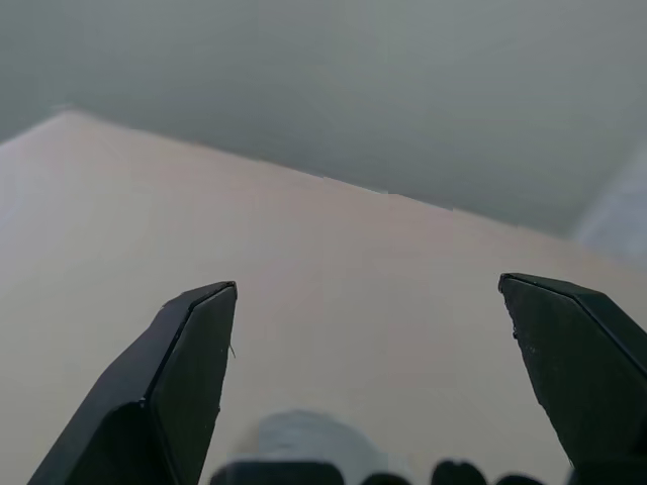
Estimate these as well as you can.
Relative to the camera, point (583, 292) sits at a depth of 8 centimetres.
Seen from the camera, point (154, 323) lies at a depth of 8 centimetres.
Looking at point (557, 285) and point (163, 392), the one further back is point (557, 285).
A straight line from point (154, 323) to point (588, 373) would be 8 centimetres long.
